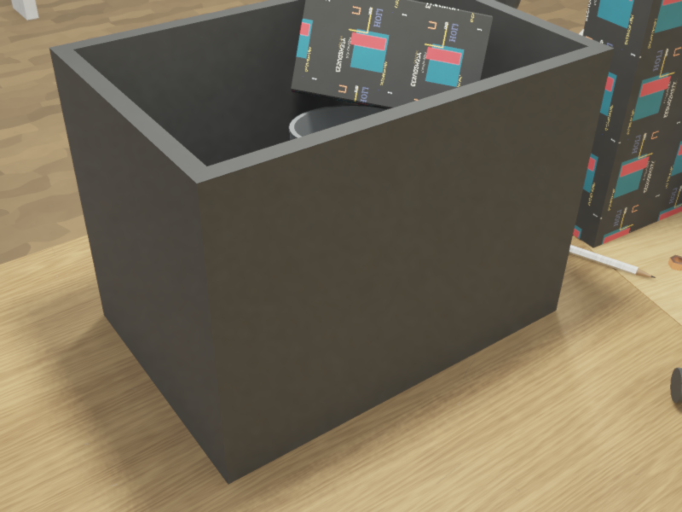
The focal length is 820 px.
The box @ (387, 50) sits fifty-four centimetres from the camera.
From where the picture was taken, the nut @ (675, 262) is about seventy centimetres away.
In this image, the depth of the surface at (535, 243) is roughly fifty-nine centimetres.
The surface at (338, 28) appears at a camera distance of fifty-four centimetres.
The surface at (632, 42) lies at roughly sixty-two centimetres from the camera.
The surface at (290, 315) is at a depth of forty-seven centimetres.
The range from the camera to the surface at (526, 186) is fifty-five centimetres.
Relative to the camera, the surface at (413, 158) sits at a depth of forty-six centimetres.
